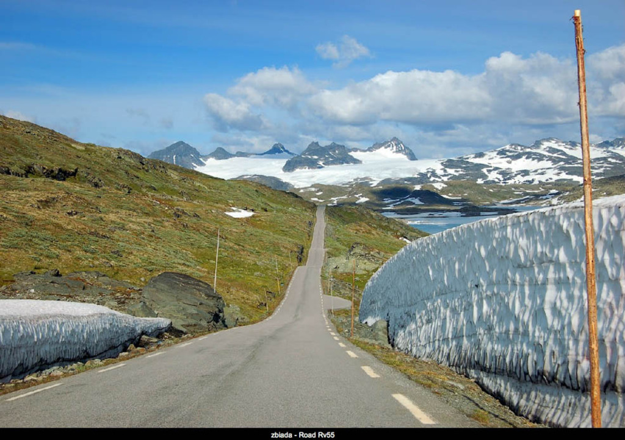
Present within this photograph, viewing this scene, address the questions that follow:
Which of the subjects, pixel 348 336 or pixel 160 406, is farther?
pixel 348 336

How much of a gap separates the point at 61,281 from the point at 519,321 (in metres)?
36.9

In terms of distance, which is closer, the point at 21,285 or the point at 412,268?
the point at 412,268

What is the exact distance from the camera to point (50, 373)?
13.4 meters

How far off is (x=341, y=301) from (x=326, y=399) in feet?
216

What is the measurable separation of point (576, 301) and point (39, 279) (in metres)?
38.9

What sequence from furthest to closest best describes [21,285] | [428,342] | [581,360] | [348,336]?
[21,285]
[348,336]
[428,342]
[581,360]

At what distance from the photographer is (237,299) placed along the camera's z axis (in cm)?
6166

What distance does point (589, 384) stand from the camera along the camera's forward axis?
7141mm

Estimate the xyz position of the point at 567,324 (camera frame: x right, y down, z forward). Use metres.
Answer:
(4.03, 1.65, 7.91)

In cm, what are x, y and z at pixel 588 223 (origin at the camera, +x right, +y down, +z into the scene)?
(334, 4, 606)

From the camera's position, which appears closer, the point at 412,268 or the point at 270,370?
the point at 270,370

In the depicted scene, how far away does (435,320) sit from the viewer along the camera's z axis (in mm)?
15453

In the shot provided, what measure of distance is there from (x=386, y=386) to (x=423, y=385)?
111 cm

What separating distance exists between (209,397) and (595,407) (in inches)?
227

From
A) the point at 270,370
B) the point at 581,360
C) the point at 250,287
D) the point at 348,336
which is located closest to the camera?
the point at 581,360

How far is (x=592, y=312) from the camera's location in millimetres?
5980

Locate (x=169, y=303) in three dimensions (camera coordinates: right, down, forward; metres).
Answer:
(-9.51, 5.58, 33.41)

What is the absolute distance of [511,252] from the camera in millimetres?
10070

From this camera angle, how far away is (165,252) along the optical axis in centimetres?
7294

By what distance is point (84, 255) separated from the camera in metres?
58.2

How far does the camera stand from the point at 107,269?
56188mm

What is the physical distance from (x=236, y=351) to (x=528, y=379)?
10656 millimetres
